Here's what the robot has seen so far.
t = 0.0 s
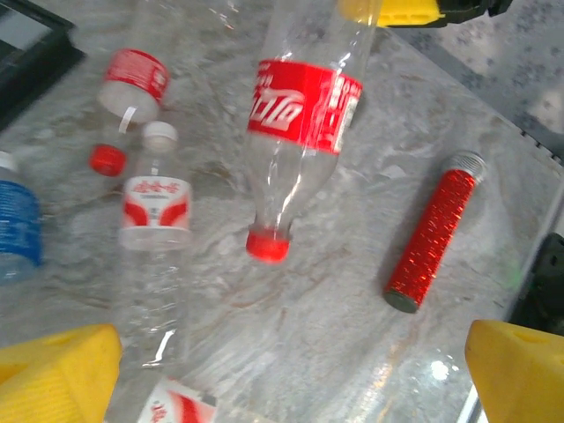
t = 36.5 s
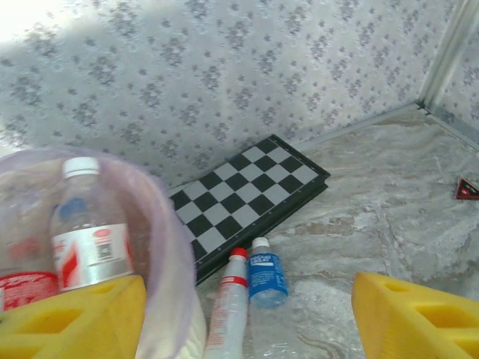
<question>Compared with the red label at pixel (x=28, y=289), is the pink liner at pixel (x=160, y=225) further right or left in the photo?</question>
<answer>Right</answer>
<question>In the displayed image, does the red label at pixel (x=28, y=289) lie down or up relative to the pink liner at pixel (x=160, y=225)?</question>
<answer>Down</answer>
